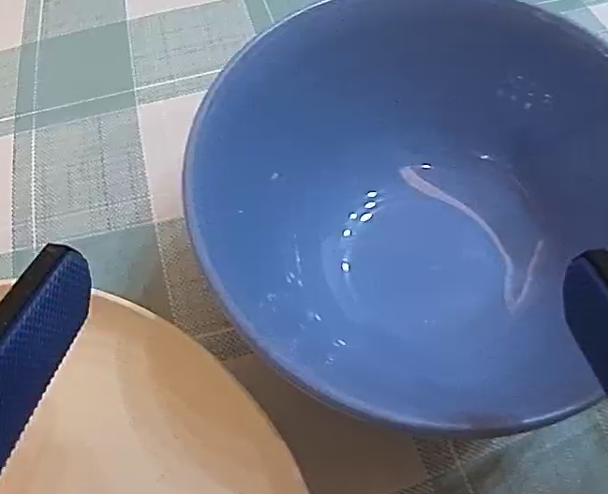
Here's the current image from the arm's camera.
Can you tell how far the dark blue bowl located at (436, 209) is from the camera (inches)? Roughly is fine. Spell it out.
eleven inches
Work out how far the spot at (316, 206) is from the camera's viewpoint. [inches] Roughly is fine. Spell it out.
eleven inches
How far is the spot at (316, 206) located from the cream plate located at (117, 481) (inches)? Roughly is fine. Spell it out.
six inches
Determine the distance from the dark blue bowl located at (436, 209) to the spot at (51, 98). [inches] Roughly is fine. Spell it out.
eleven inches
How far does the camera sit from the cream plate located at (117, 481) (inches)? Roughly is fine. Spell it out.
nine inches
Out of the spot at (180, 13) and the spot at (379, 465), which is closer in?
the spot at (379, 465)
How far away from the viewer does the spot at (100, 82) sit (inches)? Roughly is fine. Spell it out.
fifteen inches
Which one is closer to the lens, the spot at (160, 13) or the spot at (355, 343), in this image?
the spot at (355, 343)
